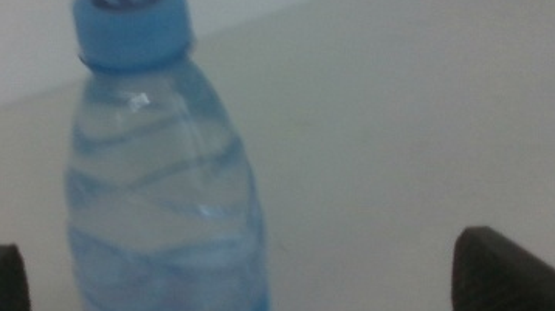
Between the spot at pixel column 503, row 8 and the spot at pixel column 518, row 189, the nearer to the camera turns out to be the spot at pixel column 518, row 189.
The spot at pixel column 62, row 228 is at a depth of 37.4cm.
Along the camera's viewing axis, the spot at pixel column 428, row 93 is 48.6cm out.
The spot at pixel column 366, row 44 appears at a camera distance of 55.5cm.
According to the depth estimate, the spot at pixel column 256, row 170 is 41.4cm from the camera.
